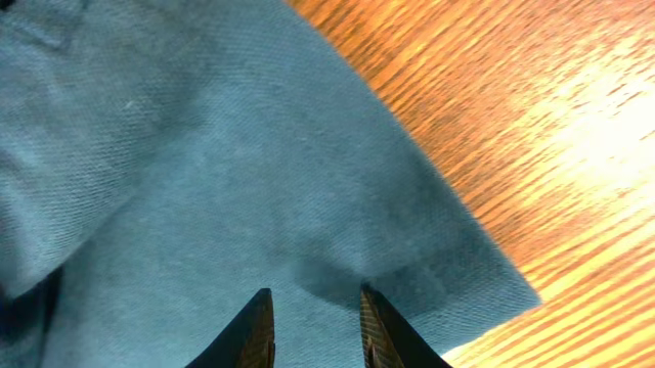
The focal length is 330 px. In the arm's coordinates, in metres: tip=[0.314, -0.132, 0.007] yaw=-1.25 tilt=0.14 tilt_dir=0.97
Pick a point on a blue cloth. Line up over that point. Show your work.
Blue cloth: pixel (217, 175)
Going straight down, the gripper lands at: (328, 270)
Error right in the picture ≈ -0.036 m
Error up in the picture ≈ 0.032 m
Picture right, in the arm's axes = (cos(yaw), sin(yaw)) = (cos(-1.25), sin(-1.25)) = (0.315, -0.949)
Picture up, in the arm's axes = (-sin(yaw), cos(yaw)) = (0.949, 0.315)
Move = error right × picture right + error up × picture up = -0.036 × (0.315, -0.949) + 0.032 × (0.949, 0.315) = (0.019, 0.044) m
New position = tip + move = (0.314, -0.132) + (0.019, 0.044) = (0.333, -0.088) m
Distance to move = √(0.019² + 0.044²) = 0.048 m
Lined up already (within 0.02 m)? 0.048 ≥ 0.02, so no
